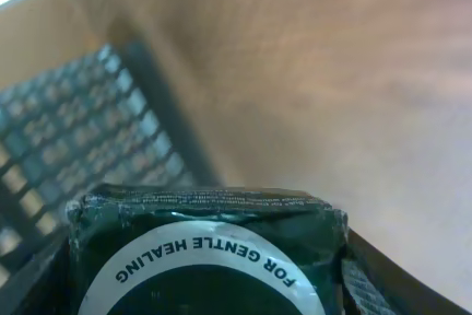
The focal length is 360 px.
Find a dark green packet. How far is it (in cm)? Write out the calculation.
Pixel: (190, 255)
Opposite edges: (70, 253), (339, 253)
Apparent size = 339 - 70 = 269 px
Real size ~ 5.8 cm
Distance = focal length * real size / apparent size = 360 * 5.8 / 269 = 7.8 cm
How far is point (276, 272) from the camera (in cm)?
7.3
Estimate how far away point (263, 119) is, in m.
0.316
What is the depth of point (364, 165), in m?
0.228
